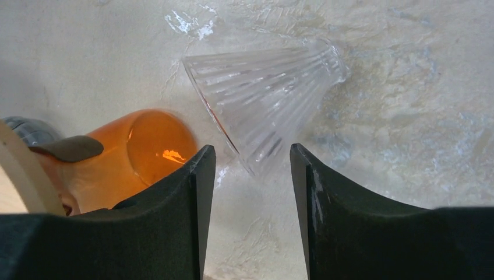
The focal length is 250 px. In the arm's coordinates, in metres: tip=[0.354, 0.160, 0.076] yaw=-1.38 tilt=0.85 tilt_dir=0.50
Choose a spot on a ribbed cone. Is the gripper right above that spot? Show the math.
Ribbed cone: at (263, 87)
Spot straight below the gripper: (275, 174)
Offset right in the image ~ -0.006 m
Offset up in the image ~ 0.068 m
Image right, in the arm's axes = (cos(yaw), sin(yaw)) = (cos(-1.38), sin(-1.38)) = (0.190, -0.982)
Image up, in the arm's axes = (-sin(yaw), cos(yaw)) = (0.982, 0.190)
Move = offset right * image right + offset up * image up = -0.006 * (0.190, -0.982) + 0.068 * (0.982, 0.190) = (0.066, 0.019) m
Target = tip + move = (0.354, 0.160) + (0.066, 0.019) = (0.420, 0.179) m
Distance to move = sqrt(0.066**2 + 0.019**2) = 0.069 m
Lined up (within 0.02 m)? 0.069 >= 0.02, so no
